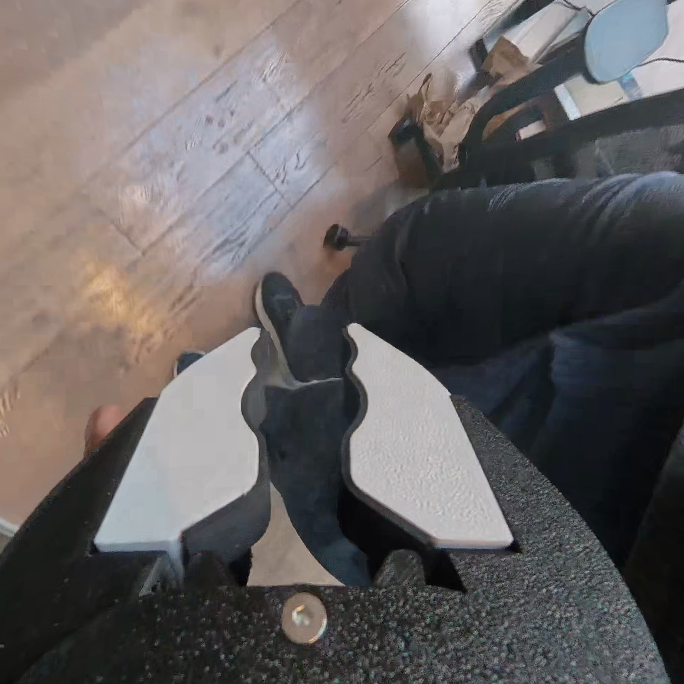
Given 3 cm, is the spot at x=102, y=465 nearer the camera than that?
No.

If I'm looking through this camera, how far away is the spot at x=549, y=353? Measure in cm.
26.4 cm.

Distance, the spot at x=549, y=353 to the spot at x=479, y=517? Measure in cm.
22.7 cm.

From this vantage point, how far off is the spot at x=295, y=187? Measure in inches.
39.9 in.

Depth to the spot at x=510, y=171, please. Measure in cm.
68.8 cm.

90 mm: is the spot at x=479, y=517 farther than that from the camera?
No.

